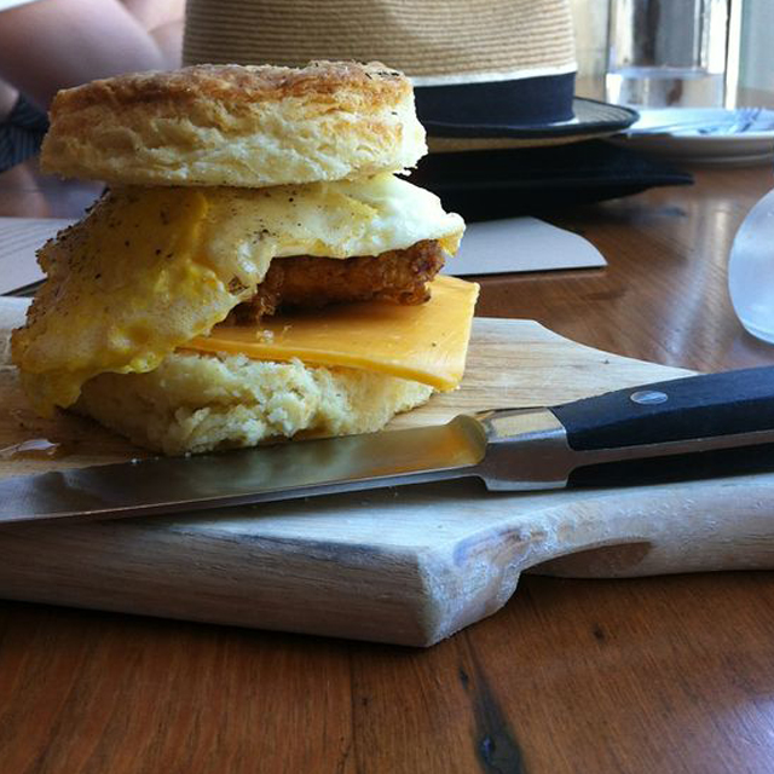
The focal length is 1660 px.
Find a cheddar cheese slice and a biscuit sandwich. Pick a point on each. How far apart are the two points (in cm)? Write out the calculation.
Cheddar cheese slice: pixel (367, 335), depth ~ 39.7 cm
Biscuit sandwich: pixel (244, 258), depth ~ 37.5 cm
Gap in the image plane ~ 3.2 cm
Depth gap = 39.7 - 37.5 = 2.2 cm
Total distance = sqrt(gap in the image plane**2 + depth gap**2) = sqrt(3.2**2 + 2.2**2) = 3.9 cm
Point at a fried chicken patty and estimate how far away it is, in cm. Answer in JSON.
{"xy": [345, 281], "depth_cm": 40.4}
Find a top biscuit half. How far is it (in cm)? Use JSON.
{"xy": [237, 127], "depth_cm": 36.4}
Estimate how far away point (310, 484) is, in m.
0.343
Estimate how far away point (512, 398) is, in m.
0.416
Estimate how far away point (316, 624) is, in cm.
33.0
